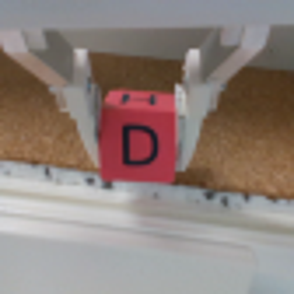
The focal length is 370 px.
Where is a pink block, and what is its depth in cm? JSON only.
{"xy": [138, 141], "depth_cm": 17.6}
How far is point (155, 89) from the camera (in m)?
0.34
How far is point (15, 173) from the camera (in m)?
0.21
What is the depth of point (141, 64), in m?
0.43
